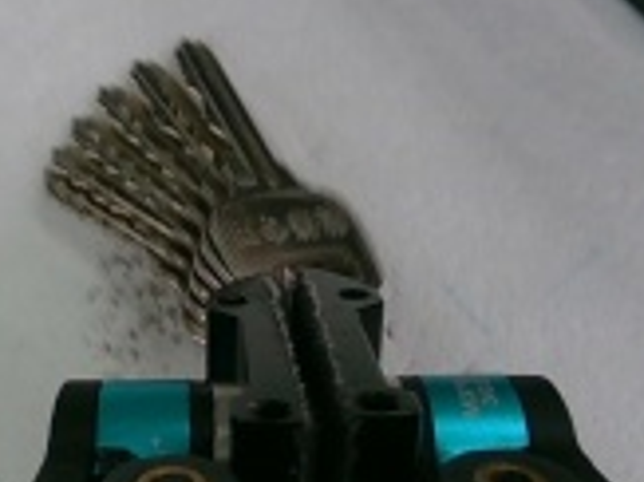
What's the distance to pixel x=322, y=84 from the camera position?
~142 mm
What's the z-distance of pixel x=456, y=424 from the camera?
~83 mm
What's the extra depth of pixel x=49, y=41 beyond pixel x=527, y=472?
~67 mm
Pixel x=586, y=160 from pixel x=527, y=472, distance?
~82 mm
